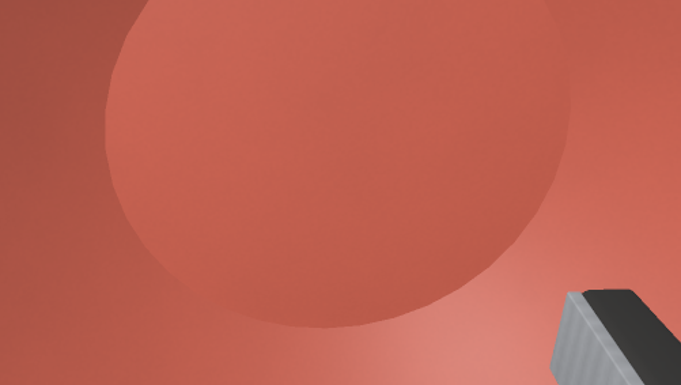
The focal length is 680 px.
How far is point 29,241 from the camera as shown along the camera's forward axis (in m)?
0.113

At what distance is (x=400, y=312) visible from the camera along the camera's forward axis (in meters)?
0.143

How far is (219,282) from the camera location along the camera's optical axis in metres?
0.133

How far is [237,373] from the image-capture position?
0.452ft

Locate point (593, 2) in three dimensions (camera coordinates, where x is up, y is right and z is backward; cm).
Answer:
(3.0, 3.9, -11.3)

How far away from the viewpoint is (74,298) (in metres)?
0.121

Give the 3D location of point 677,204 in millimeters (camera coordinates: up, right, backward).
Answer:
(-2, 57, -125)

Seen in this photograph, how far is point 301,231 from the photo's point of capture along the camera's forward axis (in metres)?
0.130

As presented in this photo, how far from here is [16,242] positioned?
0.365ft

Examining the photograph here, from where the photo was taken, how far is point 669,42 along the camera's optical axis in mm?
114
